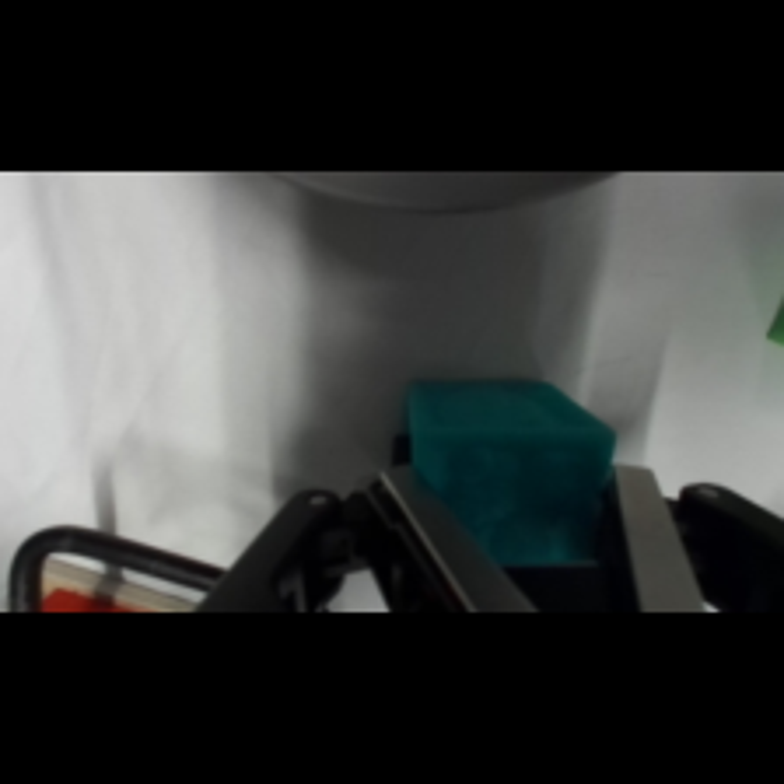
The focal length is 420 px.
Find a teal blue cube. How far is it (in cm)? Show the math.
Position in the image: (526, 470)
Endpoints: (418, 474), (610, 474)
Apparent size = 610 − 418 = 192 px
Actual size ≈ 5.1 cm
Distance from the camera = focal length × actual size ÷ apparent size = 420 × 5.1 ÷ 192 = 11.2 cm
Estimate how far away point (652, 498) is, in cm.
10.1
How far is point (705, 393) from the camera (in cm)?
16.5
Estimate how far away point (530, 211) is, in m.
0.146
